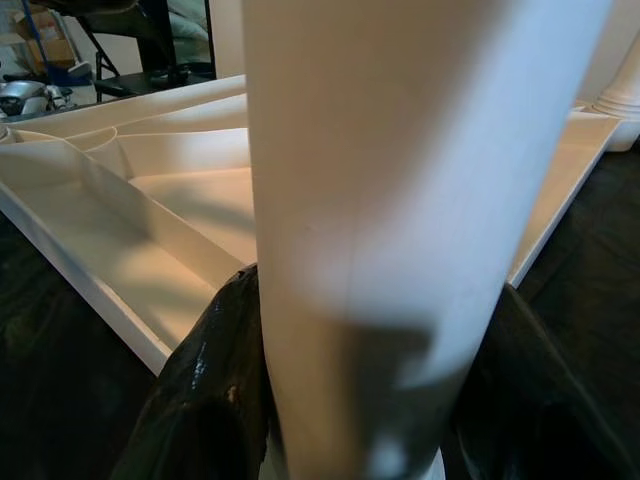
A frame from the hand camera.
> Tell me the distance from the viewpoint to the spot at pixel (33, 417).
5.4 inches
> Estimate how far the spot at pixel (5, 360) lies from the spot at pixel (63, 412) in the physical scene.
1.6 inches
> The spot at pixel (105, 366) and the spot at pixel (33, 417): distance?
1.0 inches
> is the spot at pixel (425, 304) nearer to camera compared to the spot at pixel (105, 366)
yes
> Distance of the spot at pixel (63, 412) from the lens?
5.5 inches
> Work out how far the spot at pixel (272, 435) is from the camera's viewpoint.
2.7 inches
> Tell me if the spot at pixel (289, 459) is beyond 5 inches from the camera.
no
